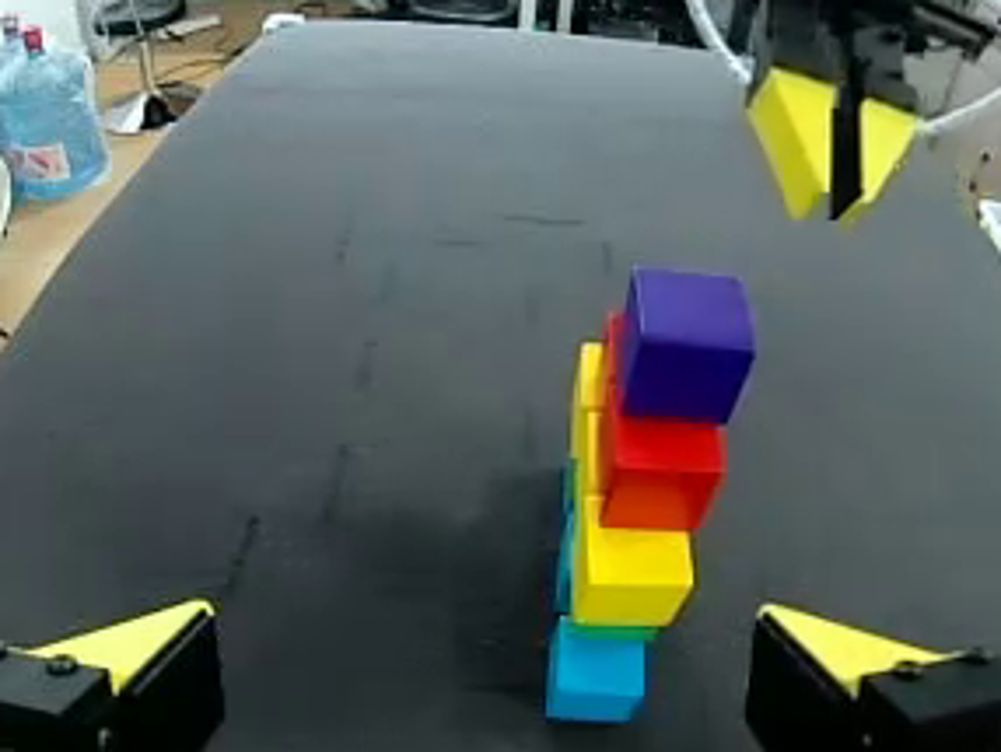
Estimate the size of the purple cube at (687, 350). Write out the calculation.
True span ≈ 4.0 cm
Opposite edges: (680, 418), (696, 275)
Apparent span = √((696 - 680)² + (418 - 275)²) = 144 px
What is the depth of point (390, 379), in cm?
37.0
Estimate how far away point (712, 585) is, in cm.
29.1
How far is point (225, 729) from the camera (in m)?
0.234
